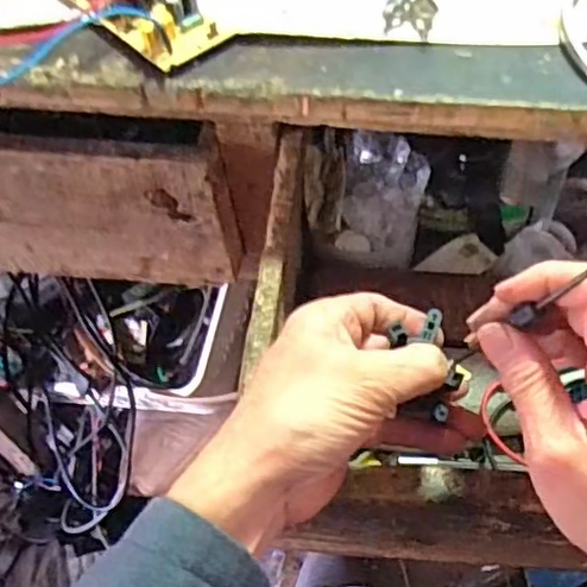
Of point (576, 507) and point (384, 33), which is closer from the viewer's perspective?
point (576, 507)

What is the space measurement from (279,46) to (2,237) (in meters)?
0.28

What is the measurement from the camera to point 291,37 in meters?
0.41

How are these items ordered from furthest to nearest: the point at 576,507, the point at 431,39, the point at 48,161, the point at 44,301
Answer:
the point at 44,301 → the point at 48,161 → the point at 431,39 → the point at 576,507

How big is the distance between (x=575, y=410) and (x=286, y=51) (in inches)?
9.74

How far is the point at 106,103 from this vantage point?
0.40 metres

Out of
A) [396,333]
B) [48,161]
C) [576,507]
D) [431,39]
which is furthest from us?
[48,161]

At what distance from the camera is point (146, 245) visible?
0.54 meters

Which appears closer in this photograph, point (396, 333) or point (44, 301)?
point (396, 333)

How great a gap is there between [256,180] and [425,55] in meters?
0.18

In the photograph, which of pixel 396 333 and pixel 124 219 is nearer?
pixel 396 333

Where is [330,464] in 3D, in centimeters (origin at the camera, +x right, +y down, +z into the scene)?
(1.6, 7.4, 30.1)

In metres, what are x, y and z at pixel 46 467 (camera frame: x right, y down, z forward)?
(-0.352, 0.252, 1.031)

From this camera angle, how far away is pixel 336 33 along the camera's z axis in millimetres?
408

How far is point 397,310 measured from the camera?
0.38 m

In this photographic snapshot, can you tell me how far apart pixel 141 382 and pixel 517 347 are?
2.143 ft

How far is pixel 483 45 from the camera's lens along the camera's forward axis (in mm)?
400

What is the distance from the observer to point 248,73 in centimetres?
39.0

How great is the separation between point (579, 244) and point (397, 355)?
10.40 inches

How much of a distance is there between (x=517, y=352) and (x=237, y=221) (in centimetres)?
29.6

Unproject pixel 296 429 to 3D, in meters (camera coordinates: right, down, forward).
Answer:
(0.001, 0.058, 0.295)

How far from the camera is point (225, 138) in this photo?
488 millimetres

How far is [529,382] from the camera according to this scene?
0.29 meters
